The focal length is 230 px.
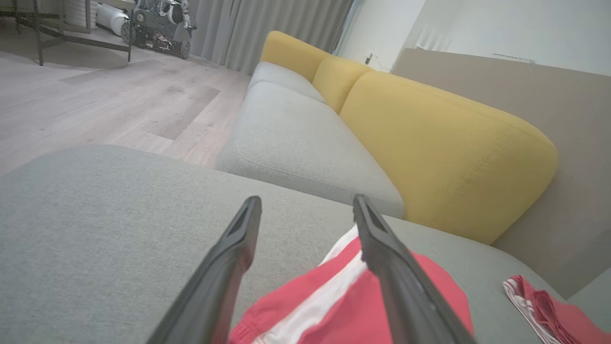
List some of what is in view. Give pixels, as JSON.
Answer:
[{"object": "garment", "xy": [444, 291]}]

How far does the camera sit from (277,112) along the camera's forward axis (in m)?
0.89

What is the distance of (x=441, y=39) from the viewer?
1.59 m

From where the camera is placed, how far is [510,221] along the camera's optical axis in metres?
0.70

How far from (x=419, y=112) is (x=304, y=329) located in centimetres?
86.3

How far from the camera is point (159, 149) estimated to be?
1012 millimetres

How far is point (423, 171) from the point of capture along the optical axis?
2.410 feet

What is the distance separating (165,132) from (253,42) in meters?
2.60

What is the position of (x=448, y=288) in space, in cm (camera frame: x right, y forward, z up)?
(17.3, 27.4, -12.7)

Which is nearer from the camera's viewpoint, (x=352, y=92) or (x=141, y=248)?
(x=141, y=248)

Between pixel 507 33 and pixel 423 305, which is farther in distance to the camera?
pixel 507 33

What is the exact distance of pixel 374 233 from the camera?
3.15 inches

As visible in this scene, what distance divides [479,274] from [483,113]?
46.6cm

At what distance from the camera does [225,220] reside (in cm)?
30.4

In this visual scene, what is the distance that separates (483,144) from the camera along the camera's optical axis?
0.59 m

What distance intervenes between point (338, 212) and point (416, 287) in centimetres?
37.0

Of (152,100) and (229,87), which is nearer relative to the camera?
(152,100)

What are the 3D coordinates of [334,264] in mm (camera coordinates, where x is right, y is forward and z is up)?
(33, 259, -91)
